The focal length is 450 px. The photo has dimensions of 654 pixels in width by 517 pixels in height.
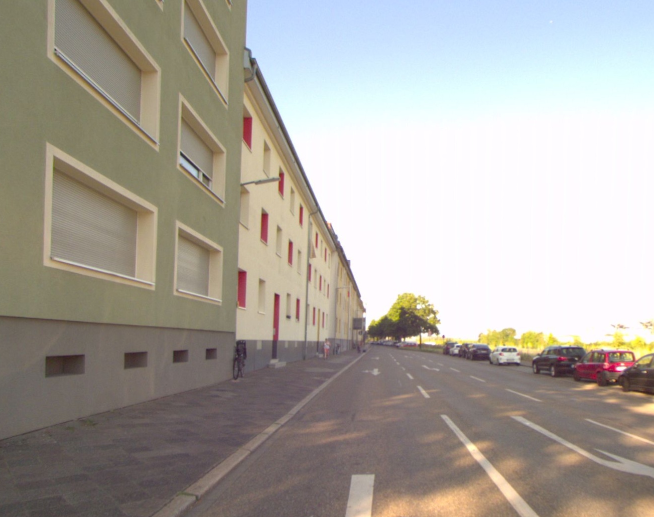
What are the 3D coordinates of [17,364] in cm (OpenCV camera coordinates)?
(-408, 146, 633)

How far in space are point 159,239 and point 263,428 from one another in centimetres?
461

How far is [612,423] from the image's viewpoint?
345 inches

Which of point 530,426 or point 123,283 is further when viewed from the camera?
point 123,283

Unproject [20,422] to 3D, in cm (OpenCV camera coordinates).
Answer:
(-411, 224, 626)

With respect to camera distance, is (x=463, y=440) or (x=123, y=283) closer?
(x=463, y=440)

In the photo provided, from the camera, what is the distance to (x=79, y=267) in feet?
26.9

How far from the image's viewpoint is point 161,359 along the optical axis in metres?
10.2

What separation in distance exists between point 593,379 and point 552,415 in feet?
34.5

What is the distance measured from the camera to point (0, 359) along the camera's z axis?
6072 mm

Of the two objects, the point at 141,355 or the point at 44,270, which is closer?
the point at 44,270

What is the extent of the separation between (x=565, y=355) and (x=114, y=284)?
20567 mm

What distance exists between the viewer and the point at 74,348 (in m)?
7.45

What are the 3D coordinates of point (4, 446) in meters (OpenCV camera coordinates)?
(-4.16, 2.46, 5.99)

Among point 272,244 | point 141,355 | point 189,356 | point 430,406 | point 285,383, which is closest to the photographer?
point 141,355

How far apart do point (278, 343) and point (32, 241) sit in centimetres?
1661

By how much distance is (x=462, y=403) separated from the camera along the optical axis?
36.5 feet

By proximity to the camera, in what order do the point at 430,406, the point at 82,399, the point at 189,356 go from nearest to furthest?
the point at 82,399 < the point at 430,406 < the point at 189,356

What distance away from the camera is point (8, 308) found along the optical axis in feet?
20.5

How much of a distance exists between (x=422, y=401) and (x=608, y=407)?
17.1 ft

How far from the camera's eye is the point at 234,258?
15.2 m

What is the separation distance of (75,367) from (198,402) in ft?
11.9

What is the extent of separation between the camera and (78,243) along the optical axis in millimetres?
8323
